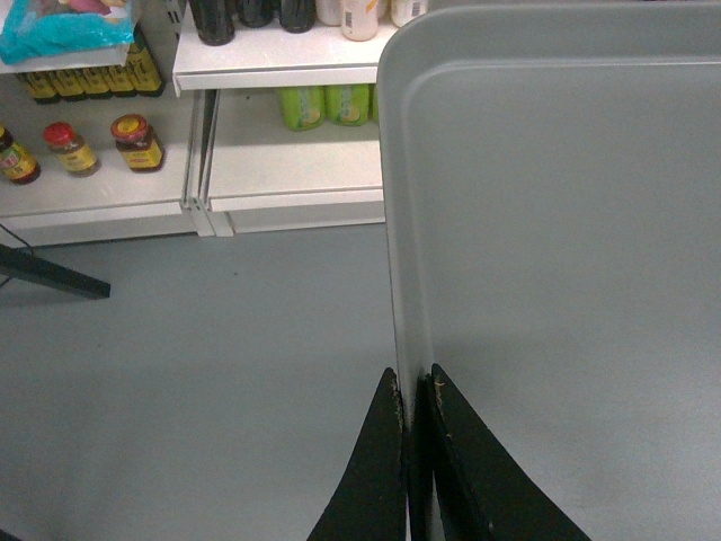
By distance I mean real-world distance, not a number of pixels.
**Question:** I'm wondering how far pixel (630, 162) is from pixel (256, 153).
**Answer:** about 99 cm

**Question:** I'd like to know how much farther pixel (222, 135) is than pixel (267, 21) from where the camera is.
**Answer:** about 22 cm

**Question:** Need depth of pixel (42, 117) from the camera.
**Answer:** about 109 cm

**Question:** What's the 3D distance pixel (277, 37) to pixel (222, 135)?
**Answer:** about 31 cm

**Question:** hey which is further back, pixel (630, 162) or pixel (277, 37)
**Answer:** pixel (277, 37)

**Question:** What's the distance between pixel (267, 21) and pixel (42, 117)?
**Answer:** about 65 cm

